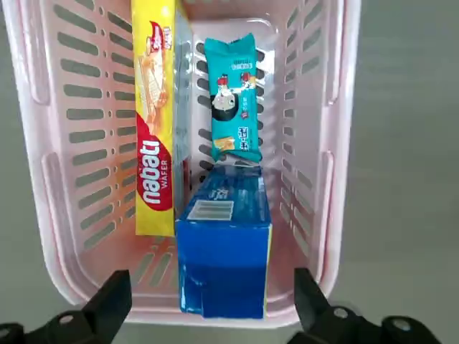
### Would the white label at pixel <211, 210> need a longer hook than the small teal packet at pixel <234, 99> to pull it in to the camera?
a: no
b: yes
a

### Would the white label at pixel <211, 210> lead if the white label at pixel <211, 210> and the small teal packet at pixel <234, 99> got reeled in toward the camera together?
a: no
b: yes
b

